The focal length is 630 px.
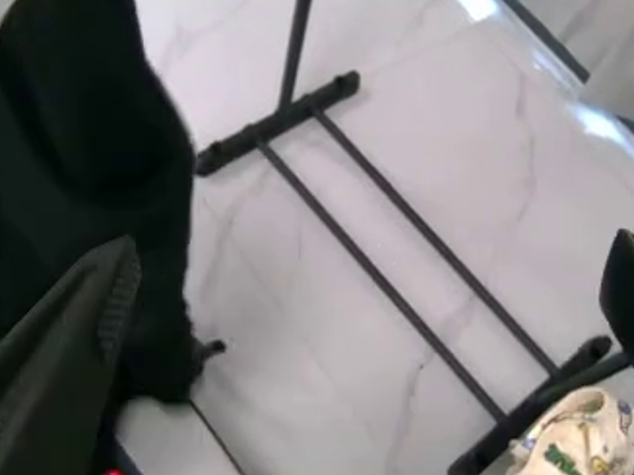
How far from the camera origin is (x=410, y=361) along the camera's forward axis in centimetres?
109.4

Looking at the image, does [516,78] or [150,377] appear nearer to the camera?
[150,377]

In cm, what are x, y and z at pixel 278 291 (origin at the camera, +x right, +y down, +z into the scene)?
(-6.7, 9.7, 111.3)

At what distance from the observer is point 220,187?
119.0 cm

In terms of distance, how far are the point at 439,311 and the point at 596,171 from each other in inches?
20.46

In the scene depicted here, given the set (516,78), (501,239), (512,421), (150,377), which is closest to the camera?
(150,377)

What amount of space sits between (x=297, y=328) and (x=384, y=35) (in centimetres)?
73.3

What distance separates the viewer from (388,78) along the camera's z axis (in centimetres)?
138.8

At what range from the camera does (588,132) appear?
1411 millimetres

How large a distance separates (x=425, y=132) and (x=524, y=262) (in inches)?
13.37

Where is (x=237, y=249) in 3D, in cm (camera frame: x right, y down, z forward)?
(-14.2, 2.2, 113.8)

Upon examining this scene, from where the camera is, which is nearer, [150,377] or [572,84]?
[150,377]

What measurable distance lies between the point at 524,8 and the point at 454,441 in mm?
1037

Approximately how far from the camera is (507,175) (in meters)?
1.320

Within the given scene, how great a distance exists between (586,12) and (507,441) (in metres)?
0.971

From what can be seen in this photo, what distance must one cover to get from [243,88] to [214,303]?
18.68 inches

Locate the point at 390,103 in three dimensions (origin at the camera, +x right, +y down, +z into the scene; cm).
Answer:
(15.8, -28.3, 135.7)

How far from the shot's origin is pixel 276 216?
118.1 centimetres

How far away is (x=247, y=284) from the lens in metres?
1.110

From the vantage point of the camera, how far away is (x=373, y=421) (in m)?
1.037

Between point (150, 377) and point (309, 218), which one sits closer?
point (150, 377)

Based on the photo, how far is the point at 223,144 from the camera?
46.62 inches

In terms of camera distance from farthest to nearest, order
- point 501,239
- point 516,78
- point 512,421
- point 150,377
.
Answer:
point 516,78 > point 501,239 > point 512,421 > point 150,377
